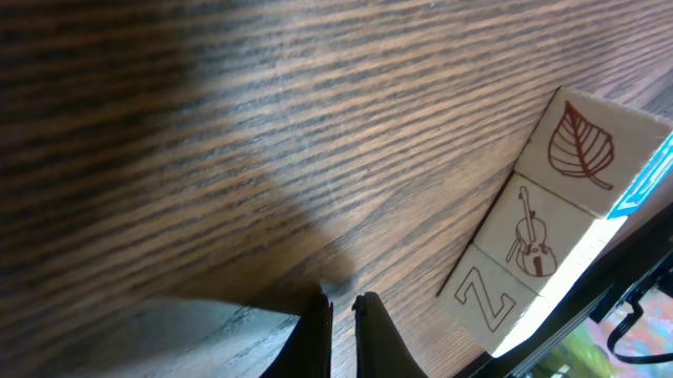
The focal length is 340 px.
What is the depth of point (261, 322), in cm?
8.5
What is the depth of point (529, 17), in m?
0.078
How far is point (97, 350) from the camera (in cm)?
6.3
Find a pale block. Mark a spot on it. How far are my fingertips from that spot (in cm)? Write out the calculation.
Where the fingertips would meet: pixel (334, 310), depth ≈ 9.5 cm
Pale block: pixel (596, 156), depth ≈ 9.4 cm
Ahead = object depth − fingertip depth = 9.4 − 9.5 = -0.1 cm
Right of the fingertips ≈ 7.3 cm
Down from the fingertips ≈ -4.3 cm
Straight-line distance = √(ahead² + right² + down²) = √((-0.1)² + 7.3² + (-4.3)²) = 8.5 cm
